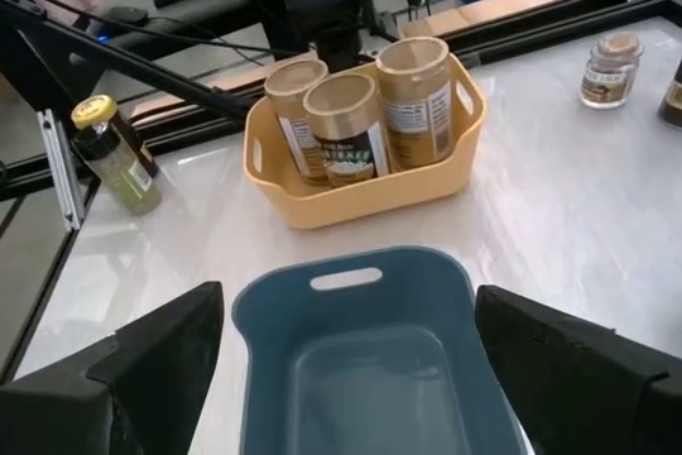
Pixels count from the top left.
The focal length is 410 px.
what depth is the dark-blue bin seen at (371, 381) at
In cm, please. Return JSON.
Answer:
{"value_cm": 28.2}
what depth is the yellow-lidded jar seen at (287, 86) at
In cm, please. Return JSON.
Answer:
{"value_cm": 36.4}
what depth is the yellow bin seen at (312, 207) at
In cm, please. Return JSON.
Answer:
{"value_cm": 36.0}
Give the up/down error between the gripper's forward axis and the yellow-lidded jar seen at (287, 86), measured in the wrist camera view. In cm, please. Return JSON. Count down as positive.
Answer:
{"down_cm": -4.7}
